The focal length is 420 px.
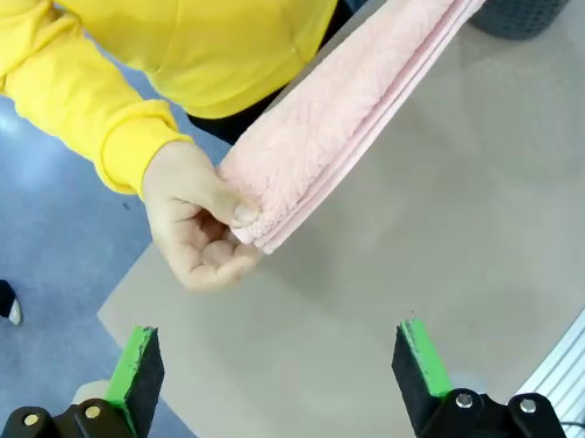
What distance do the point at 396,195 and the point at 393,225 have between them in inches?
1.81

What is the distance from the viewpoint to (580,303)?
1.738 ft

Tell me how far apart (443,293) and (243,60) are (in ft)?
1.52

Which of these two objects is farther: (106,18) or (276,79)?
(276,79)

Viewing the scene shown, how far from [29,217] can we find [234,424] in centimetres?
178.8

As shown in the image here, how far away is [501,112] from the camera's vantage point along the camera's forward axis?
1.971ft

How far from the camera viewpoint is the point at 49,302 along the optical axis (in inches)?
69.14

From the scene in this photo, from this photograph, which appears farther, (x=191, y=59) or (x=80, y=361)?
(x=80, y=361)

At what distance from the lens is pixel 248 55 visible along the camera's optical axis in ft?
2.01

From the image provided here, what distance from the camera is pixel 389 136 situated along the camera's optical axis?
2.093 feet

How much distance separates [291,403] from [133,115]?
47.7cm

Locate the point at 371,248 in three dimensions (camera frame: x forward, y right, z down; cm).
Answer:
(62.0, 11.8, 4.3)

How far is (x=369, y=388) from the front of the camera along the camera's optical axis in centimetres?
58.9

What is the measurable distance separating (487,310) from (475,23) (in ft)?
1.55

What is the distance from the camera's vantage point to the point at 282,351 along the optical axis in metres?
0.63

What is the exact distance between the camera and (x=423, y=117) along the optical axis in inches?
24.78

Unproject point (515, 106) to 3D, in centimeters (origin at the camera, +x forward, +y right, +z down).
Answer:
(59.7, 35.9, -18.0)

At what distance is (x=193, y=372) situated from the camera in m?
0.65

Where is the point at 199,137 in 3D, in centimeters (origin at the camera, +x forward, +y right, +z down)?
(170.1, -38.5, -33.8)

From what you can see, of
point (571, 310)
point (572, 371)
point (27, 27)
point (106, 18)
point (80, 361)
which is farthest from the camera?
point (80, 361)

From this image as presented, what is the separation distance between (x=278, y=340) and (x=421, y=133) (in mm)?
390

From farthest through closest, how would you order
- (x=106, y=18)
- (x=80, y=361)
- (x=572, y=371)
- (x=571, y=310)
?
1. (x=80, y=361)
2. (x=572, y=371)
3. (x=571, y=310)
4. (x=106, y=18)

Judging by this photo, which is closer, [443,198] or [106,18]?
[106,18]
